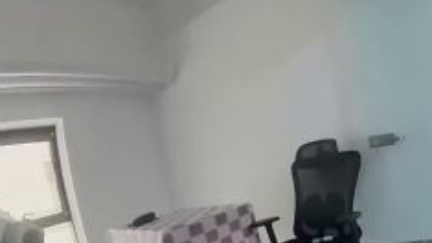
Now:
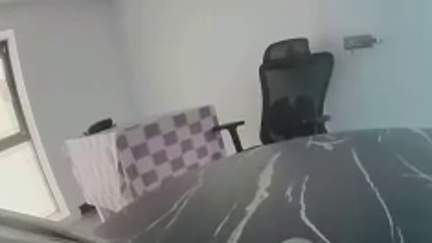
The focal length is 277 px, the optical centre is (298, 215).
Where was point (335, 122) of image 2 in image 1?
[366, 219]
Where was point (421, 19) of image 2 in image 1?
out of view
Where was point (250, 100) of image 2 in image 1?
[283, 195]
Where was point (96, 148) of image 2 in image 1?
[141, 241]
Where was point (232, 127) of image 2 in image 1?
[268, 223]
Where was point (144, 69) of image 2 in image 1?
[182, 163]
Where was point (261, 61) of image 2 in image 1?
[293, 160]
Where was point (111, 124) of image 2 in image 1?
[154, 217]
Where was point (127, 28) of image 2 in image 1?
[167, 125]
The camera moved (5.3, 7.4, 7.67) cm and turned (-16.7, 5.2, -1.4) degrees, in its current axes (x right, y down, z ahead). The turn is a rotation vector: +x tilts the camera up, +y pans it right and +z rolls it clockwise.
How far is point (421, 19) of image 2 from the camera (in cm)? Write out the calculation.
Match in image 1: out of view, so can't triangulate
Depth ≈ 129.8 cm
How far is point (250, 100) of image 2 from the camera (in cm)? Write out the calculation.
Match in image 1: (283, 195)
Lens distortion: too large to triangulate
Depth ≈ 198.9 cm
